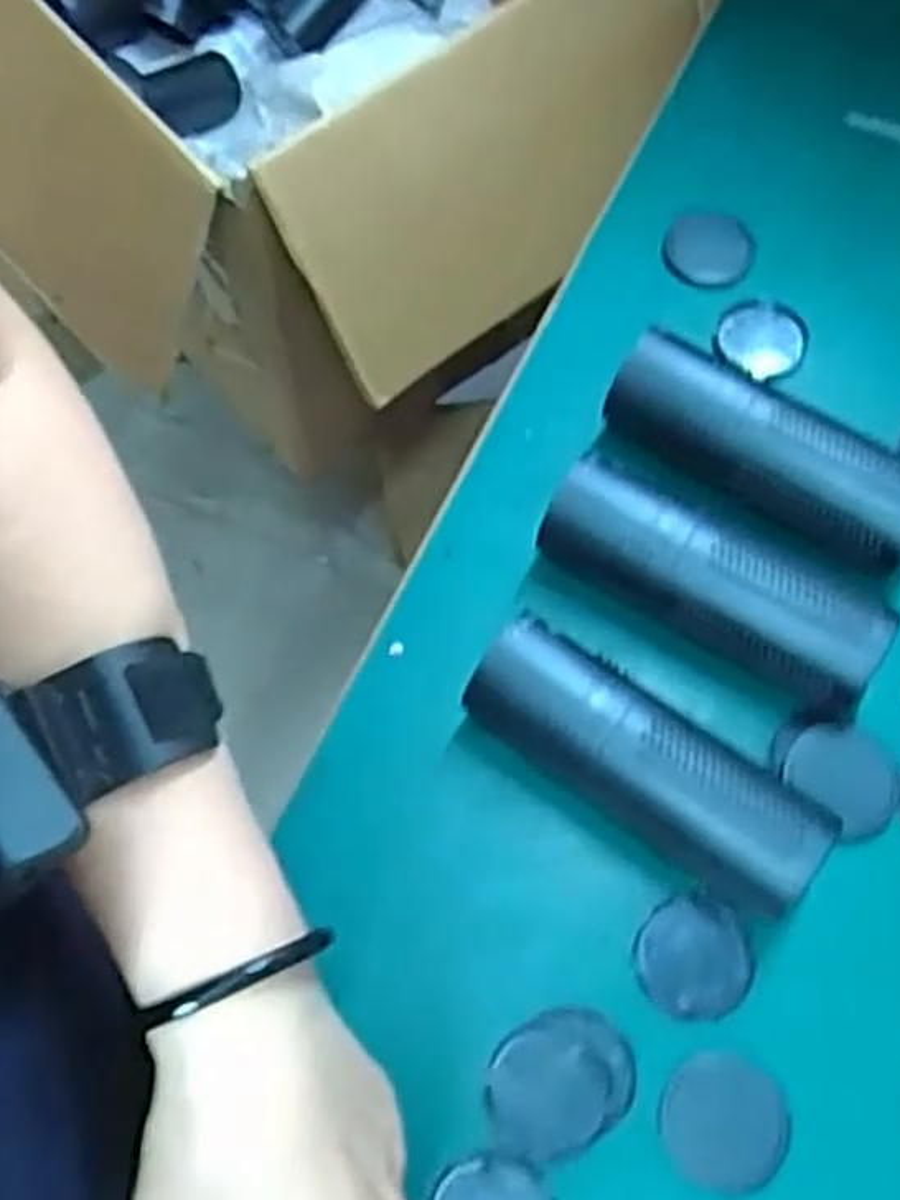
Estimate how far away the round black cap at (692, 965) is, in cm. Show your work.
Endpoints: (692, 895), (692, 1021)
True size: about 5.5 cm
Size in pixels = 1021 - 895 = 126 px
Focal length: about 1120 px
Depth = focal length * true size / size in pixels = 1120 * 5.5 / 126 = 48.9 cm
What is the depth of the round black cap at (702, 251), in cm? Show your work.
Endpoints: (660, 250), (755, 250)
True size: about 5.5 cm
Size in pixels = 755 - 660 = 95 px
Depth = focal length * true size / size in pixels = 1120 * 5.5 / 95 = 64.8 cm
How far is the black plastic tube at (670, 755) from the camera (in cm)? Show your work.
Endpoints: (483, 658), (813, 881)
True size: about 17.7 cm
Size in pixels = sqrt((813 - 483)^2 + (881 - 658)^2) = 398 px
Depth = focal length * true size / size in pixels = 1120 * 17.7 / 398 = 49.8 cm
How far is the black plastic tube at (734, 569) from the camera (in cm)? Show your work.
Endpoints: (555, 492), (875, 671)
True size: about 17.4 cm
Size in pixels = sqrt((875 - 555)^2 + (671 - 492)^2) = 367 px
Depth = focal length * true size / size in pixels = 1120 * 17.4 / 367 = 53.1 cm
